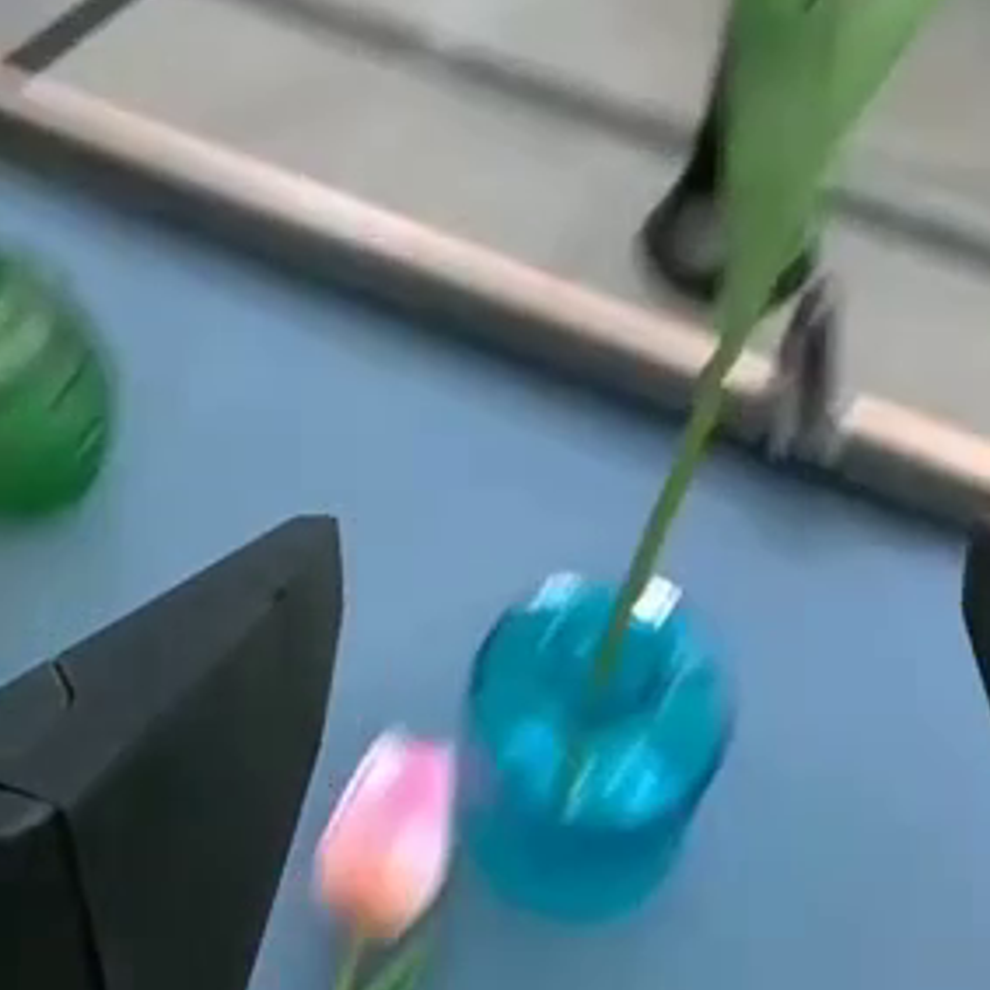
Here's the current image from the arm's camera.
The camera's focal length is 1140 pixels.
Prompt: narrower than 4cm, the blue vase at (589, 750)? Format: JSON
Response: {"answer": false}

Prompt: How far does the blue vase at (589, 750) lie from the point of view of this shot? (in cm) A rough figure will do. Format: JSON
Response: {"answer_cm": 25}

